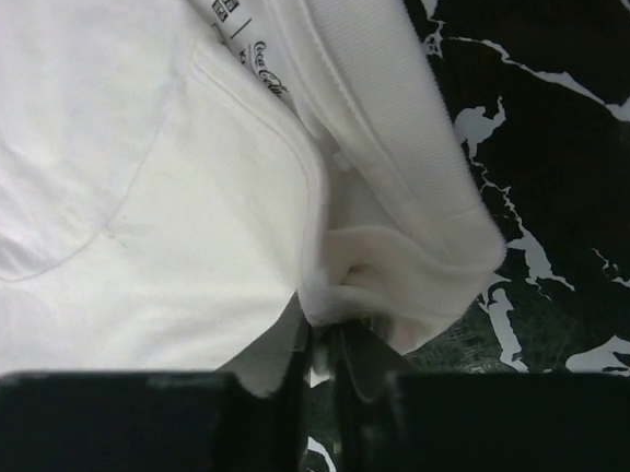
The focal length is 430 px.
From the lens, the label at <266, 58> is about 0.116 m away.
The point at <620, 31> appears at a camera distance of 0.085 m.
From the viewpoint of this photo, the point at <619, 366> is 0.119 m away.
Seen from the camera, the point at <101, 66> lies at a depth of 0.143 m.
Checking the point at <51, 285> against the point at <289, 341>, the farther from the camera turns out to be the point at <51, 285>.
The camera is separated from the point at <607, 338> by 0.116 m.
